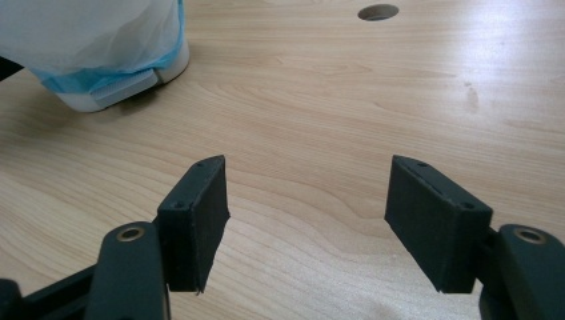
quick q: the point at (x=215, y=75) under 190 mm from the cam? No
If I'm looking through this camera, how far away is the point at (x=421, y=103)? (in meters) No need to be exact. Around 0.24 m.
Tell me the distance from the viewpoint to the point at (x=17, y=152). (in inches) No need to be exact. Close to 12 in.
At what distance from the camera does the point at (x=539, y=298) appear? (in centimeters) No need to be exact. The camera is 5 cm from the point at (x=539, y=298).
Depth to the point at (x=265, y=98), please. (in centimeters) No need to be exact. Its depth is about 29 cm.
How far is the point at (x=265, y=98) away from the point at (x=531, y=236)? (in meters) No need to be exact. They're about 0.24 m apart.
